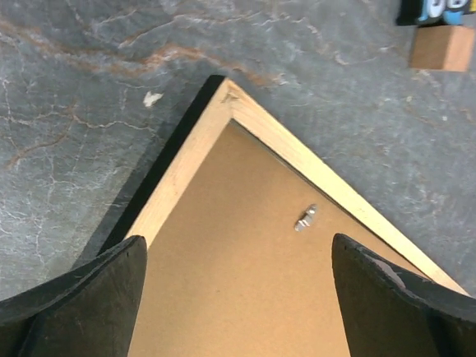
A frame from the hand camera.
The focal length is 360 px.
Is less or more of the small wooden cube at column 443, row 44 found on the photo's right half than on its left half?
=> more
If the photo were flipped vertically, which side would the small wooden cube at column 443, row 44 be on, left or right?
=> right
